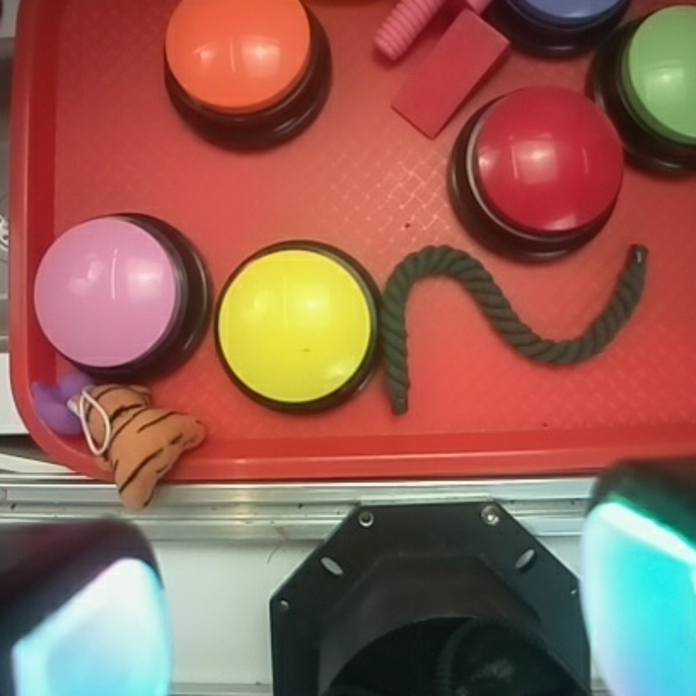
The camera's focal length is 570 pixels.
Estimate the camera's range to the tray. 0.296 meters.
How wide should I open the fingers to get around the red button? 0.075 meters.
Please report the distance between the lens and the red button. 0.261 meters.
Straight-line distance, the tray @ (x=374, y=190) to the red button @ (x=546, y=161)? 0.088 meters.
